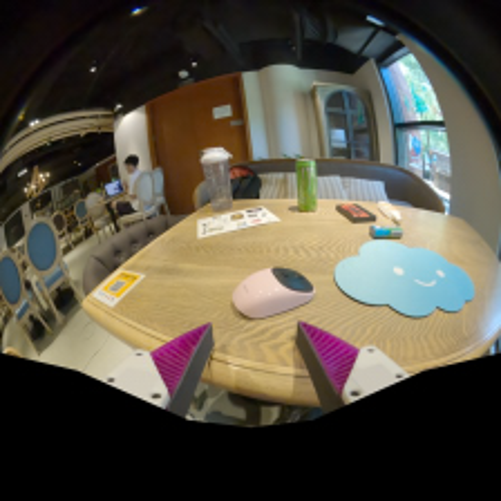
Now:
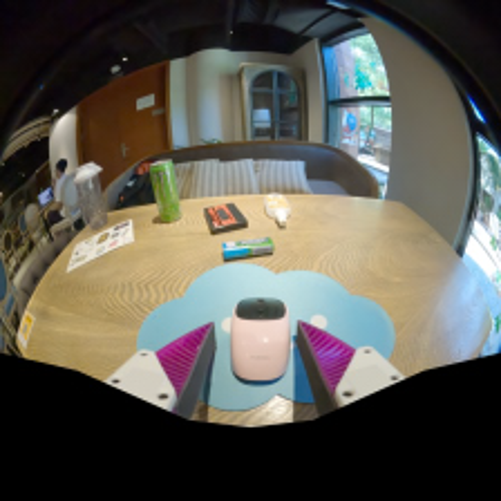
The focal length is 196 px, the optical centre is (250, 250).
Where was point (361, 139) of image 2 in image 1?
[426, 163]
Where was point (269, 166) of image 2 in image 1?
[355, 183]
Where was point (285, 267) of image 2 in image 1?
[412, 245]
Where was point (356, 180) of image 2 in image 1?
[426, 201]
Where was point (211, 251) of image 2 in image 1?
[360, 232]
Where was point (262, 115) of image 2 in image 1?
[338, 135]
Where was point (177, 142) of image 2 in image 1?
[258, 153]
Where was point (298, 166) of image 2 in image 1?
[379, 185]
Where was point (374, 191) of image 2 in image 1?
[441, 210]
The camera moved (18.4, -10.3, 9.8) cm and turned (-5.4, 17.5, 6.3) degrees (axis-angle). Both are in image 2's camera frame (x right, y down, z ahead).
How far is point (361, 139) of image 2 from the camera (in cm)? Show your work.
In image 1: (426, 163)
Lens distortion: too large to triangulate
Depth: about 145.2 cm
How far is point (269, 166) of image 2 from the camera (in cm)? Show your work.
In image 1: (355, 183)
Lens distortion: too large to triangulate
Depth: about 125.8 cm
